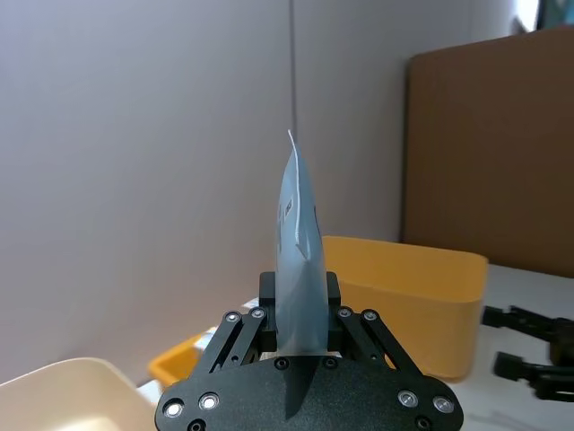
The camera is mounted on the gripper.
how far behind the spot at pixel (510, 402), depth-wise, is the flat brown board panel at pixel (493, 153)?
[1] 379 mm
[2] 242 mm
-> [1] 379 mm
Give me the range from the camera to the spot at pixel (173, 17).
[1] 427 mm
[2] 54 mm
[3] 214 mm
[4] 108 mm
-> [1] 427 mm
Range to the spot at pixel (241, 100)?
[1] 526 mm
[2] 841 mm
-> [1] 526 mm
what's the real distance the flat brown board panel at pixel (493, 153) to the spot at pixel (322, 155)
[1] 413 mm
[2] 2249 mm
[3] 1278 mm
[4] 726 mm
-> [1] 413 mm
